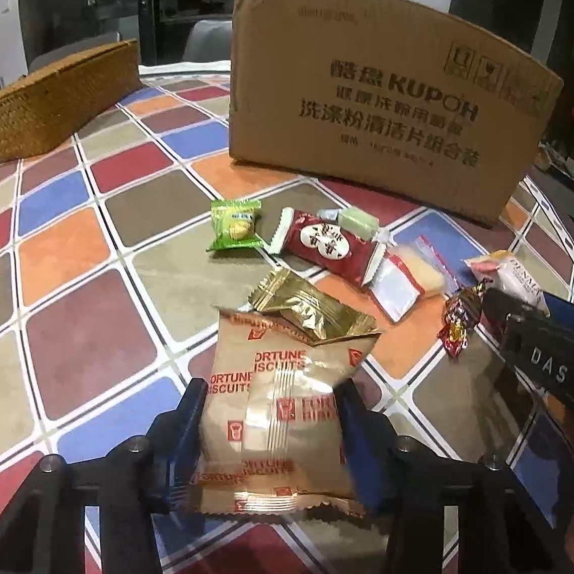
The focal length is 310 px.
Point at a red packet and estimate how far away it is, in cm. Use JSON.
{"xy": [306, 235], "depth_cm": 16.1}
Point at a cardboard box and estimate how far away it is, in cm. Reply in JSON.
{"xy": [376, 90], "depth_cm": 15.5}
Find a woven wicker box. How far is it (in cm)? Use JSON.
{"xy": [49, 113], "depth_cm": 23.0}
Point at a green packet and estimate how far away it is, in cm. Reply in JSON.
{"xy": [233, 217], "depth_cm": 17.2}
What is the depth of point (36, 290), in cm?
15.1
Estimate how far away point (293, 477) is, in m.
0.093
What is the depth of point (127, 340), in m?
0.139
